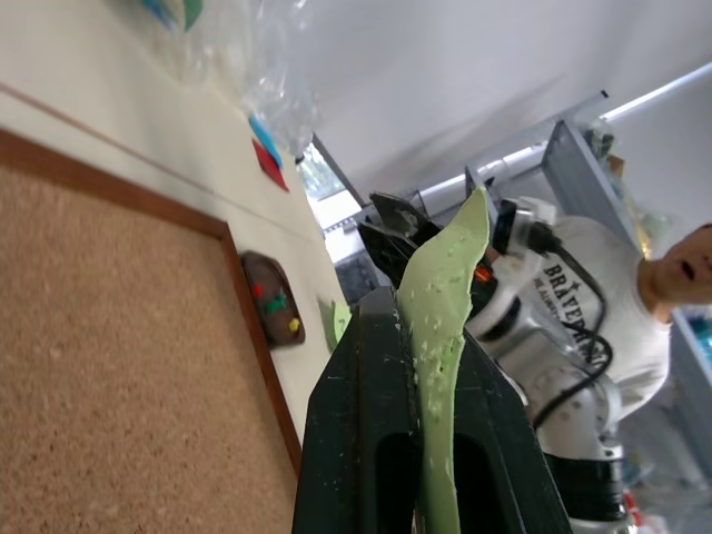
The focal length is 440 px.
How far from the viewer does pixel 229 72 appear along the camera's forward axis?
44.7 centimetres

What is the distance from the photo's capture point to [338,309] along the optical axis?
58.7 cm

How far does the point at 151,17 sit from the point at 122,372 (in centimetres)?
30.2

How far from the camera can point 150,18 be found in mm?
347

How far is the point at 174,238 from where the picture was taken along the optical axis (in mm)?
268

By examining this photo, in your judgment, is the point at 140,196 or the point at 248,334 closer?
the point at 140,196

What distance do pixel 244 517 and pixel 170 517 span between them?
55 millimetres

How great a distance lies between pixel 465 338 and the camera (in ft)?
0.239

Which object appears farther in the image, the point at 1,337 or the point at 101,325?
the point at 101,325

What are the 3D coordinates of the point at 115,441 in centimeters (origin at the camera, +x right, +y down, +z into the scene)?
(-9.4, 6.7, 17.0)

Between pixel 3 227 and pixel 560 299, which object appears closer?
pixel 3 227

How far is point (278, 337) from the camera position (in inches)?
14.39

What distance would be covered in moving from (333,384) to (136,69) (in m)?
0.372

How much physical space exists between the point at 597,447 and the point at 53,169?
0.375 meters

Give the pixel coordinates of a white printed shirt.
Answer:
(607, 324)

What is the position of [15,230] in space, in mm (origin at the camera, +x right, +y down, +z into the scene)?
(-129, -15, 164)

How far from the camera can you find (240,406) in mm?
265

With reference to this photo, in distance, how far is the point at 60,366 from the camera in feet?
0.526

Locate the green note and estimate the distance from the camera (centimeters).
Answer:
[438,333], 6.9 centimeters
